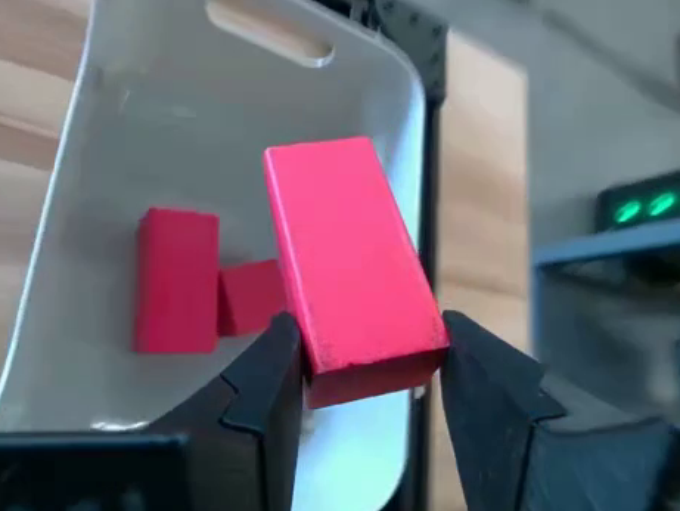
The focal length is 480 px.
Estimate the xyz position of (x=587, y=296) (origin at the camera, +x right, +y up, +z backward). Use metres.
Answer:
(0.861, -0.141, -1.690)

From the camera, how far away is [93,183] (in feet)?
0.704

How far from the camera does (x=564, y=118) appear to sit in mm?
1956

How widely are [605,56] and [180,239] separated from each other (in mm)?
2580

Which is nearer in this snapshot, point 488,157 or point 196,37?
point 196,37

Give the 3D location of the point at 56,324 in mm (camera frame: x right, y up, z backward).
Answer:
(-120, -29, -198)

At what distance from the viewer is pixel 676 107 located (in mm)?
2561

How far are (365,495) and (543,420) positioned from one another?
5.55 inches

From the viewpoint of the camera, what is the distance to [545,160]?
183.1 centimetres

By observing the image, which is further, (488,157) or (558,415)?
(488,157)

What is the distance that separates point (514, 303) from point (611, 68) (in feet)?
7.779

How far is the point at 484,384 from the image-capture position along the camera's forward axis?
0.076 meters

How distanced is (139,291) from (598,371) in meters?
1.784

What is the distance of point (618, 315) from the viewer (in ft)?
5.816

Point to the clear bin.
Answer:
(137, 161)

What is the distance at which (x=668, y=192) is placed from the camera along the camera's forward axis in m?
1.690

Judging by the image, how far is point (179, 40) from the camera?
20.4cm

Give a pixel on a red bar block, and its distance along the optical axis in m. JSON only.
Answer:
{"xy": [350, 259], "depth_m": 0.106}

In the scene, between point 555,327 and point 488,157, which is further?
point 555,327
